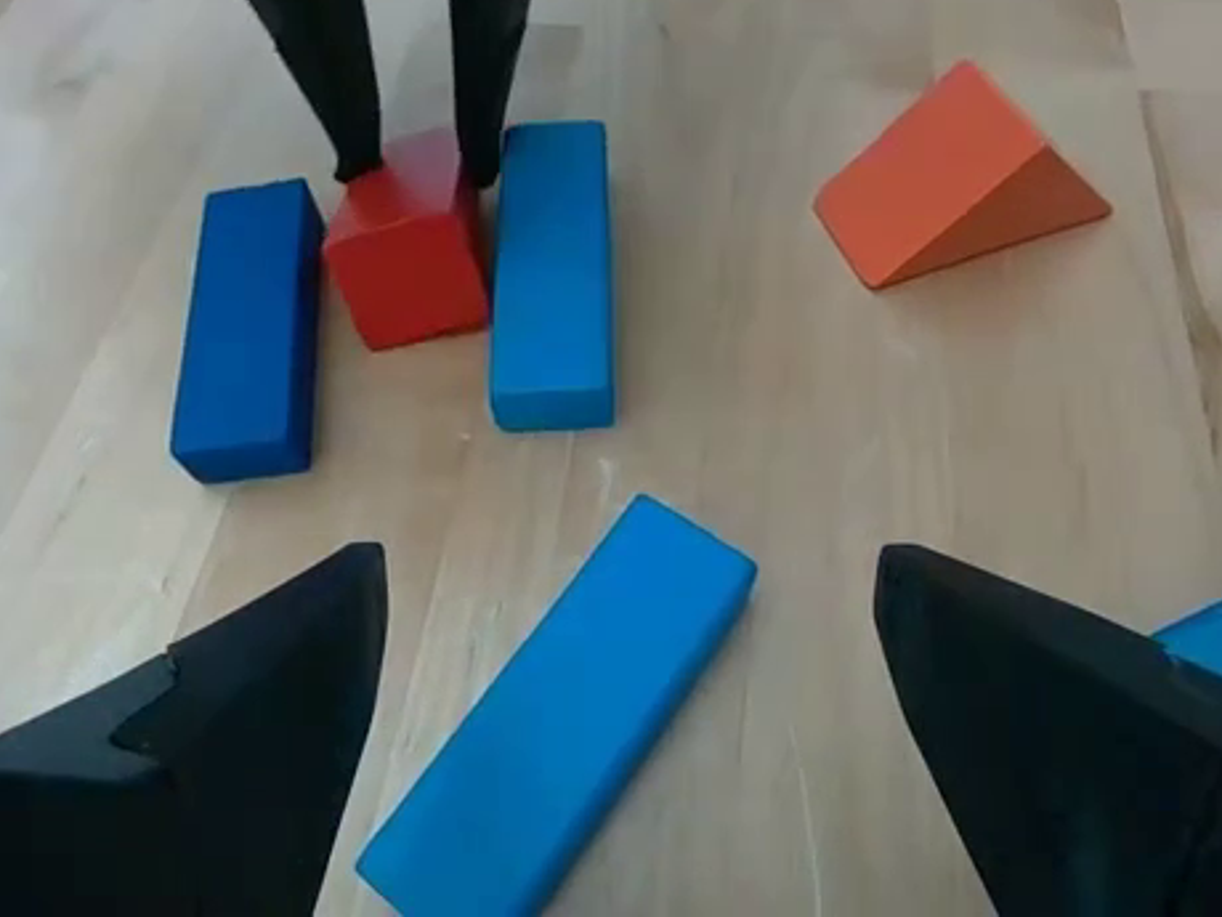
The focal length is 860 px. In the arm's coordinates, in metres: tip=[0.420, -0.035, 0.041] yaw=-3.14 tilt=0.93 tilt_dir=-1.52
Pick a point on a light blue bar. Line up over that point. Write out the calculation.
Light blue bar: pixel (556, 692)
Spot straight below the gripper: (626, 677)
Gap right in the picture ≈ -0.011 m
Gap up in the picture ≈ -0.002 m
Picture right, in the arm's axes = (cos(yaw), sin(yaw)) = (cos(-3.14), sin(-3.14)) = (-1.000, -0.002)
Picture up, in the arm's axes = (-sin(yaw), cos(yaw)) = (0.002, -1.000)
Move = gap right * picture right + gap up * picture up = -0.011 * (-1.000, -0.002) + (-0.002) * (0.002, -1.000) = (0.011, 0.002) m
New position = tip + move = (0.420, -0.035) + (0.011, 0.002) = (0.431, -0.033) m
Length of the move = sqrt(0.011^2 + 0.002^2) = 0.011 m
Lined up to begin with (within 0.02 m)? 0.011 < 0.02, so yes
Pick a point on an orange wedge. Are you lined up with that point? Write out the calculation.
Orange wedge: pixel (965, 179)
Spot straight below the gripper: (626, 677)
Gap right in the picture ≈ 0.073 m
Gap up in the picture ≈ 0.097 m
Picture right, in the arm's axes = (cos(yaw), sin(yaw)) = (cos(-3.14), sin(-3.14)) = (-1.000, -0.002)
Picture up, in the arm's axes = (-sin(yaw), cos(yaw)) = (0.002, -1.000)
Move = gap right * picture right + gap up * picture up = 0.073 * (-1.000, -0.002) + 0.097 * (0.002, -1.000) = (-0.073, -0.097) m
New position = tip + move = (0.420, -0.035) + (-0.073, -0.097) = (0.347, -0.132) m
Length of the move = sqrt((-0.073)^2 + (-0.097)^2) = 0.121 m
Lined up (within 0.02 m)? 0.121 >= 0.02, so no
